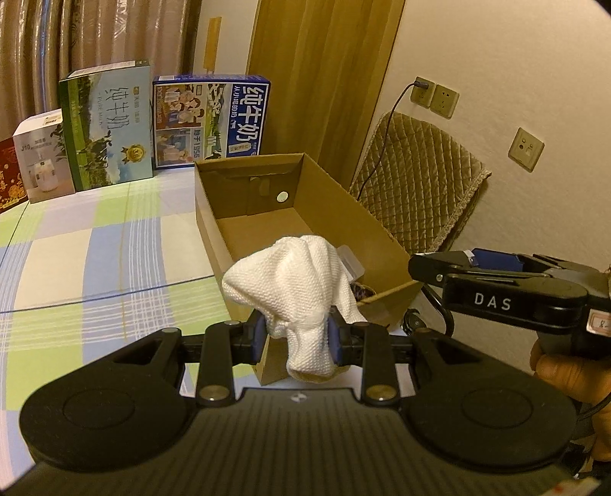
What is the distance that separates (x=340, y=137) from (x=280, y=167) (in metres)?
0.545

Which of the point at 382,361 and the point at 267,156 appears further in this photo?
the point at 267,156

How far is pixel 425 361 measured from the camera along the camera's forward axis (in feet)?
0.243

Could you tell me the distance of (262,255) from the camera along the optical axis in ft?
0.473

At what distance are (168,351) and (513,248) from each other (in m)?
0.845

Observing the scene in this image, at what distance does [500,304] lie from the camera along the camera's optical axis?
0.372 feet

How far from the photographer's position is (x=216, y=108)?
0.603 m

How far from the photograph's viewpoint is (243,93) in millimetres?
603

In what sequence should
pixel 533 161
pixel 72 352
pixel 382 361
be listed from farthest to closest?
pixel 533 161
pixel 72 352
pixel 382 361

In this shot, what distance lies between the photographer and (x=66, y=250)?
396mm

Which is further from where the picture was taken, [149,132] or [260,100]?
[260,100]

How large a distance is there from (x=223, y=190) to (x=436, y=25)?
2.725ft

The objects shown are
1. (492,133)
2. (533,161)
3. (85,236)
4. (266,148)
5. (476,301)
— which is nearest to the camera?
(476,301)

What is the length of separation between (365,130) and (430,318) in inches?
29.02

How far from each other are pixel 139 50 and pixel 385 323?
1539 mm

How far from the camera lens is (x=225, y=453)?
0.041m

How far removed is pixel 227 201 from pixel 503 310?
484mm

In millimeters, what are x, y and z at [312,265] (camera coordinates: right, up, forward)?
(7, -12, 145)

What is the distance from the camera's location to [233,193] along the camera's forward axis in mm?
516

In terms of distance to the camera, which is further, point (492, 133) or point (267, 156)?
point (492, 133)

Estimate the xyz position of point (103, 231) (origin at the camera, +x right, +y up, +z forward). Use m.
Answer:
(-0.373, 0.022, 0.455)

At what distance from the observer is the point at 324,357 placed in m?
0.132

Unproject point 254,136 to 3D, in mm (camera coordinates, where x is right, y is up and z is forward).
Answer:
(-112, 272, 693)
